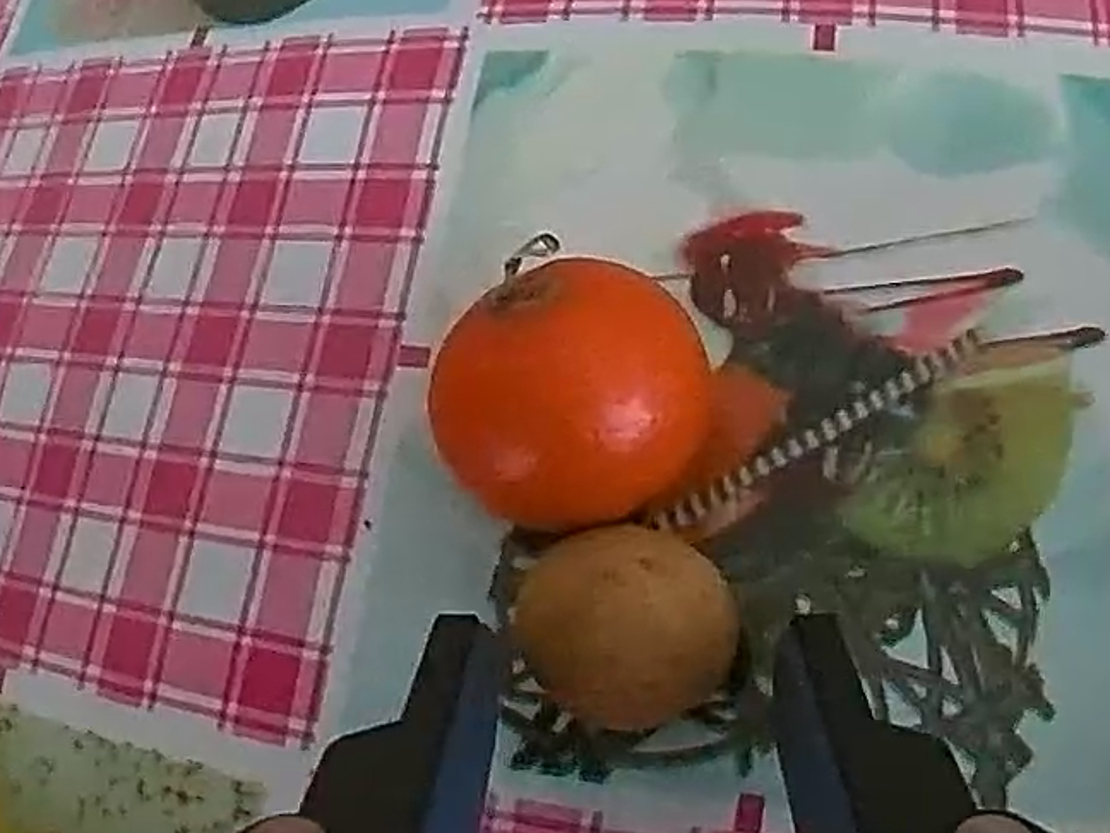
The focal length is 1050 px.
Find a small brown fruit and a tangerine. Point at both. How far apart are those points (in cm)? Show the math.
Small brown fruit: at (624, 617), depth ≈ 11.9 cm
Tangerine: at (566, 384), depth ≈ 12.3 cm
Difference in the image plane ≈ 2.8 cm
Depth difference = 12.3 - 11.9 = 0.4 cm
Straight-line distance = √(difference in the image plane² + depth difference²) = √(2.8² + 0.4²) = 2.8 cm
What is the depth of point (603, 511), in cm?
12.7
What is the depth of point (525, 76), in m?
0.18
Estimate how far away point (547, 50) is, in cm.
17.8
